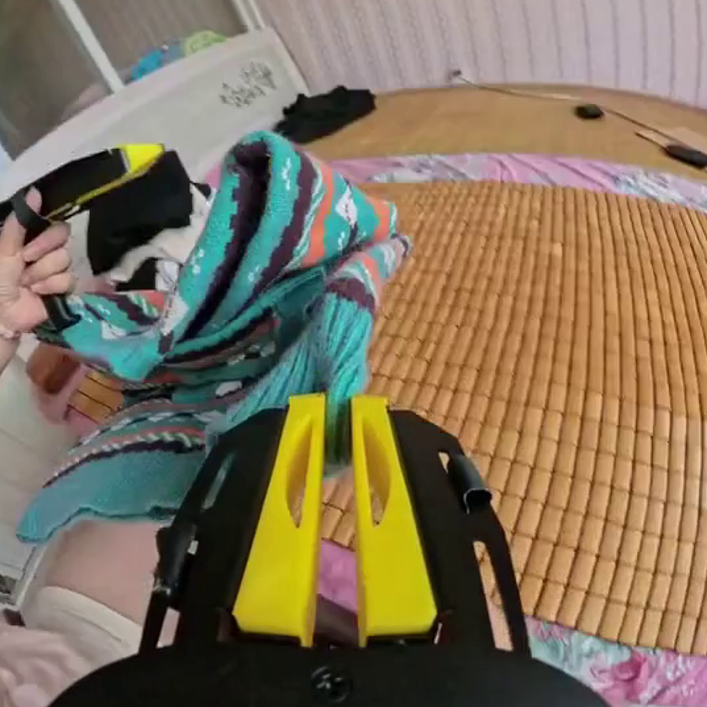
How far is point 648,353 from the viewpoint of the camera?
403 millimetres

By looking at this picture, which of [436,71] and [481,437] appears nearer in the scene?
[481,437]

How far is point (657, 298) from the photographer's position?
45.3 cm

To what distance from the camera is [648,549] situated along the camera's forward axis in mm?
268

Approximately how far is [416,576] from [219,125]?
1.655 meters

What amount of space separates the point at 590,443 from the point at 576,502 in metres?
0.072

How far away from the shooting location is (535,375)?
434mm

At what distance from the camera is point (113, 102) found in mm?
946

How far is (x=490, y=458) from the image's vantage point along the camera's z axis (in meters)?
0.384

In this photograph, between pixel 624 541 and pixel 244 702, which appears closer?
pixel 244 702

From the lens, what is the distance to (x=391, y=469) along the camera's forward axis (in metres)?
0.086

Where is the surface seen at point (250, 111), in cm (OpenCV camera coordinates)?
(-42.3, -105.4, 138.0)

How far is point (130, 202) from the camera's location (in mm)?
644

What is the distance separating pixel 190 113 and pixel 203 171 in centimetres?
24.1

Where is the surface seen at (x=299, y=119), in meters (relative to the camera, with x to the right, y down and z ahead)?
(-0.206, -0.958, 1.341)

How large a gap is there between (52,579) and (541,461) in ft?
2.014

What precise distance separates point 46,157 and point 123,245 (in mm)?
685

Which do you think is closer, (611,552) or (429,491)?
(429,491)

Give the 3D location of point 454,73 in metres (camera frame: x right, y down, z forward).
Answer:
(0.448, -1.226, 1.335)

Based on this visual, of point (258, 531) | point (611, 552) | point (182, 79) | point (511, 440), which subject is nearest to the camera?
point (258, 531)

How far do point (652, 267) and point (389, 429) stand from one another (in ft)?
2.118

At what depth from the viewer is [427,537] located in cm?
7.0

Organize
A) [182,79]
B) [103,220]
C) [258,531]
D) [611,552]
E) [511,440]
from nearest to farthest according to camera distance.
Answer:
[258,531], [611,552], [511,440], [103,220], [182,79]
